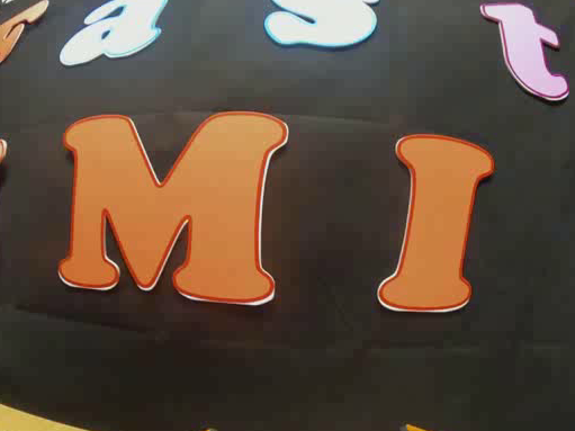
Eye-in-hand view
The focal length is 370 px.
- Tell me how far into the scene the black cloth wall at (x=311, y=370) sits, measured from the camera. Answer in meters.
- 0.527 meters
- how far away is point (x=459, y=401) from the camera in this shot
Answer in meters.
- 0.535 meters
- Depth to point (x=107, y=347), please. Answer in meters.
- 0.520 meters
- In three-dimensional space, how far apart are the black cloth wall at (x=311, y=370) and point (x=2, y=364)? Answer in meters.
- 0.657 meters
